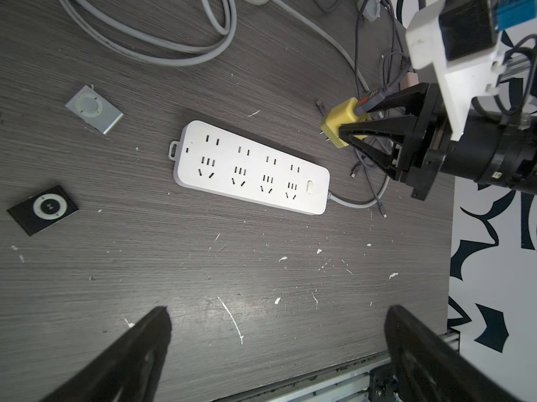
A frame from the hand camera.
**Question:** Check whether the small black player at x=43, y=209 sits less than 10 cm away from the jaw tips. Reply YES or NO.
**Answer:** NO

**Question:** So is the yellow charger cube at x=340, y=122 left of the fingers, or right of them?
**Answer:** right

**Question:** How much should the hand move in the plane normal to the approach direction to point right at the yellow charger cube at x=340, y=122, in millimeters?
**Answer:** right: 75 mm, up: 42 mm

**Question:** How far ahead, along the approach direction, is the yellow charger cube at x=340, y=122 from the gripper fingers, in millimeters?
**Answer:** 194 mm

